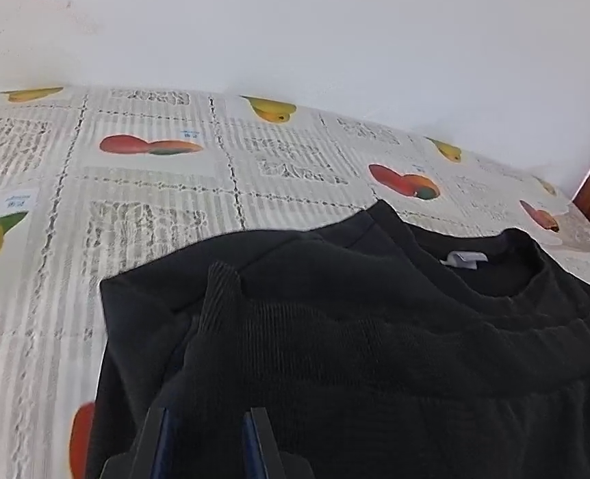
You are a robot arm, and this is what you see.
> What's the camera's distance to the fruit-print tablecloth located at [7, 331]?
I'd estimate 0.168 m.
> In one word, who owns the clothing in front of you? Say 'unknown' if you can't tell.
Unknown
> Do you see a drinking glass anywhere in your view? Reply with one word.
No
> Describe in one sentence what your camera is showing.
A dark garment with a ribbed band lies on a light covering printed with colorful fruit, with a pale wall behind it and my dark gripper fingers at the bottom edge.
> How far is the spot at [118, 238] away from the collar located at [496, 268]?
They're about 0.297 m apart.
